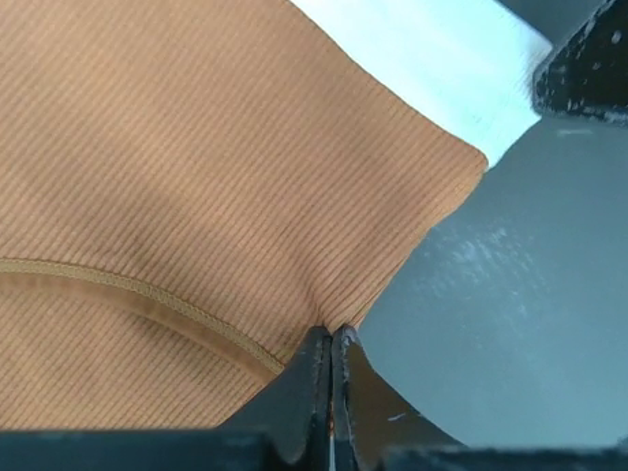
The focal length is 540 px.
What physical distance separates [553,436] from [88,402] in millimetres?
139

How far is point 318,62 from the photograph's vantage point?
0.468 ft

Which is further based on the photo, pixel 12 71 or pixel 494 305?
pixel 494 305

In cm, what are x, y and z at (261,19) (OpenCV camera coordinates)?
(-1.3, -5.5, 14.1)

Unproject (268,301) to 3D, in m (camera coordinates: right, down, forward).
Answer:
(-0.012, 0.018, 0.144)

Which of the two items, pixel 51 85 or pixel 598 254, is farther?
pixel 598 254

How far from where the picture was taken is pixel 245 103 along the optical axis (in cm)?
14.1

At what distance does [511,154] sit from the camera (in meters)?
0.154

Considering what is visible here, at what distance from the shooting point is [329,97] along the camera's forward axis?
0.468ft

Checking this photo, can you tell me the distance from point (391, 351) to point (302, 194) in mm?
53

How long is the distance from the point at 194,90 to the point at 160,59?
0.038 ft

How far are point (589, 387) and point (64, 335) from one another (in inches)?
6.13

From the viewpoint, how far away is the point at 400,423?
0.080m

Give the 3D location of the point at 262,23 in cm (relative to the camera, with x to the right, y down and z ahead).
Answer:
(-1.3, -5.4, 14.1)

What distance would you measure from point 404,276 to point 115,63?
3.76 inches

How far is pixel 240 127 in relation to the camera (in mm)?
141

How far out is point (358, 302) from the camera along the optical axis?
145mm

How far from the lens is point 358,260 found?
0.472ft

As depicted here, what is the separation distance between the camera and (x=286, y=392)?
9.5 centimetres

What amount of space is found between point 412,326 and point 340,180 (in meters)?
0.048
